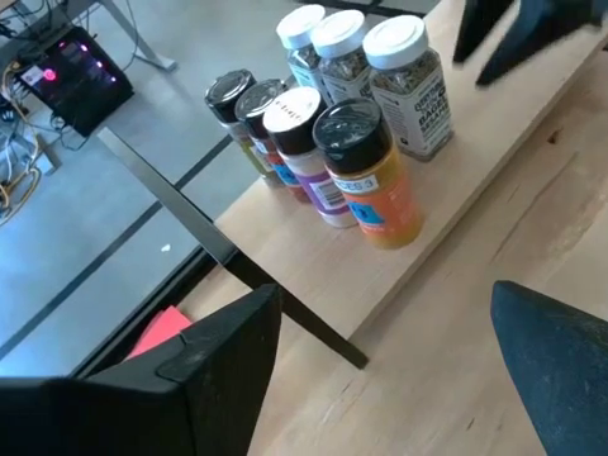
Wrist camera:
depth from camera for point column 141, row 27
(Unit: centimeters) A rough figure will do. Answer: 337
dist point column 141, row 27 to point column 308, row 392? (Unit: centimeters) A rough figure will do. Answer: 373
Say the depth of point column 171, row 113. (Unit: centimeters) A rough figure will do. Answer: 246
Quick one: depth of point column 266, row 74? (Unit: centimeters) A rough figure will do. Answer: 227
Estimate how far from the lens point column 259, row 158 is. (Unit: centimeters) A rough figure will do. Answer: 37
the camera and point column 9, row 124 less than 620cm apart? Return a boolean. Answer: true
